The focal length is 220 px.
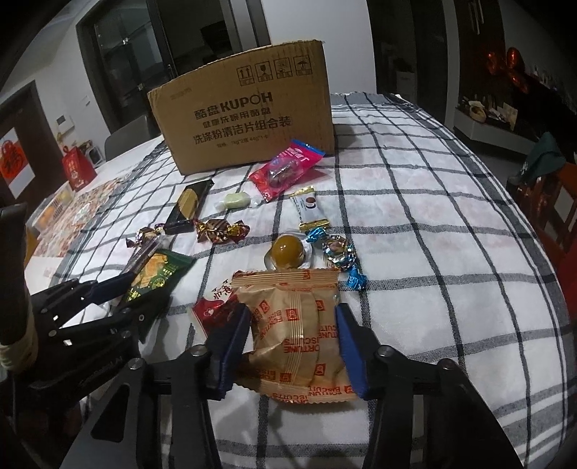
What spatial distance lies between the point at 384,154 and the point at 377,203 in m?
0.108

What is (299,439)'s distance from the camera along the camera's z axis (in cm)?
8.9

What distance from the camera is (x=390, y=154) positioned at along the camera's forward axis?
0.837ft

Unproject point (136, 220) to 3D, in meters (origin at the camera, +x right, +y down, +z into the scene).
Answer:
(-0.226, -0.040, 0.264)

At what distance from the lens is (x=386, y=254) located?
15.9cm

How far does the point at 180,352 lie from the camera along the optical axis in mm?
134

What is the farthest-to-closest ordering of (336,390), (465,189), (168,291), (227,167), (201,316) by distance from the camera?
1. (227,167)
2. (465,189)
3. (168,291)
4. (201,316)
5. (336,390)

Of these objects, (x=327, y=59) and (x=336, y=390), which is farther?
(x=327, y=59)

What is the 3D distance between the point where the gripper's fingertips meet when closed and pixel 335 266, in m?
0.043

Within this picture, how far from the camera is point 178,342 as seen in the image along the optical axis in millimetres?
140

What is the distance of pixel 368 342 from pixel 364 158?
0.240m

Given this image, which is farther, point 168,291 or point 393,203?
point 393,203

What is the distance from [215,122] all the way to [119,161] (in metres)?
0.707

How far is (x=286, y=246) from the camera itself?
6.46 inches

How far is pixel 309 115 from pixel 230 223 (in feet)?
0.498

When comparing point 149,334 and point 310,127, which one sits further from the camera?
point 310,127

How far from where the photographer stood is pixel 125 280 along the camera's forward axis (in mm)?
165

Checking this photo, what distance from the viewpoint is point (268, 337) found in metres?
0.099

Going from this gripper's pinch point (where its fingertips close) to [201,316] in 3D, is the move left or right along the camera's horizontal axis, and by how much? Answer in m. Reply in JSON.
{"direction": "left", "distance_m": 0.061}

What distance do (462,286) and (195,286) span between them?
0.686 feet

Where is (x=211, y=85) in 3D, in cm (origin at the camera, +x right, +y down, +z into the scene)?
(-9.4, -19.0, 19.6)

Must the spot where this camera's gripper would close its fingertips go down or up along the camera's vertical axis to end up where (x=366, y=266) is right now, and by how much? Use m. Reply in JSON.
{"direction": "up", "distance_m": 0.023}

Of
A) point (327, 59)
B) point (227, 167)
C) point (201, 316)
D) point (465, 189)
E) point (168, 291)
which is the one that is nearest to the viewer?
point (201, 316)

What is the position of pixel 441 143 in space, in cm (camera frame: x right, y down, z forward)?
(23.7, -16.6, 26.4)

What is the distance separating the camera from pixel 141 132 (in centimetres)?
67.7

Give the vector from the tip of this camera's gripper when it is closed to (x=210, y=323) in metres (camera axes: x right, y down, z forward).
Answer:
(-0.054, 0.011, 0.001)

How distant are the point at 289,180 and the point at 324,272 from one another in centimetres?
13.3
